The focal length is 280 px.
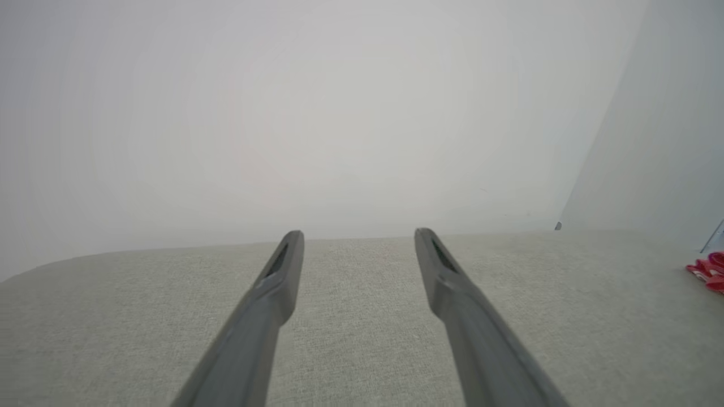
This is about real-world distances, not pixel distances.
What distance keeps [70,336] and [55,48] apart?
367 mm

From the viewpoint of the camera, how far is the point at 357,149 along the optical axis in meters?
0.51

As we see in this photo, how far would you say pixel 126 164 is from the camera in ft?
1.40

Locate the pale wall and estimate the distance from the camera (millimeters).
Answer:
(339,113), 475 millimeters

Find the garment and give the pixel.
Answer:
(707,271)

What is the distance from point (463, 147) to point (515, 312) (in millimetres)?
362

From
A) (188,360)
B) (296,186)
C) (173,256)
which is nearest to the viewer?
(188,360)

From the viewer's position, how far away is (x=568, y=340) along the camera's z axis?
0.812 feet

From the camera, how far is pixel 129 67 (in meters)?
0.37

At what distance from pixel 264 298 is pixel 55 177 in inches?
21.86

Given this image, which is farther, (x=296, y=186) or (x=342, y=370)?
(x=296, y=186)

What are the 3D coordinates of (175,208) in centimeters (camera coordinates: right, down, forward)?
(-31.6, 2.7, 47.0)

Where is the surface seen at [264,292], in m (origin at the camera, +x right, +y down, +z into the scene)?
(-0.026, 0.027, 0.077)

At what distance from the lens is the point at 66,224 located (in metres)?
0.43

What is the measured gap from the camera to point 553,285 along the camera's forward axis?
1.056ft

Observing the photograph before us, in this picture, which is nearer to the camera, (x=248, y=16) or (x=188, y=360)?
(x=188, y=360)

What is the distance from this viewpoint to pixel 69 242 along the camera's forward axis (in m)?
0.45

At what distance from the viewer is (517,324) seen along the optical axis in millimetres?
260

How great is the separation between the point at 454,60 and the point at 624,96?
0.44 m
